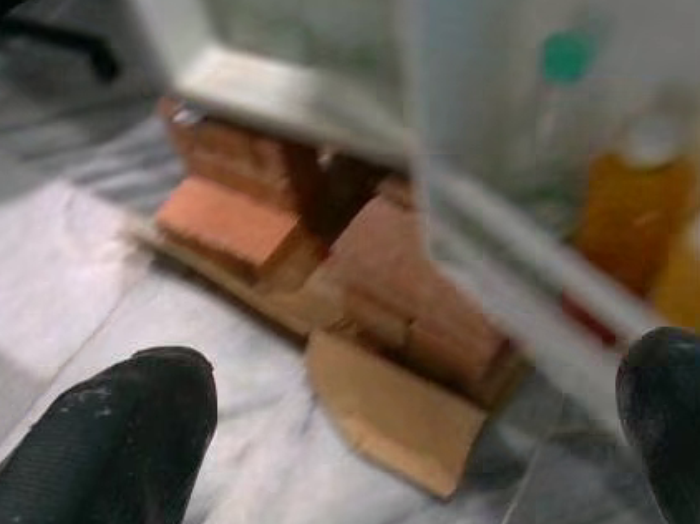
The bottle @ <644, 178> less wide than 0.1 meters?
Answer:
Yes.
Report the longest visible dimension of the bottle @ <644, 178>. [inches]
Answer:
4.5 inches.
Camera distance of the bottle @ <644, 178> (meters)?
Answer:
0.372 meters.
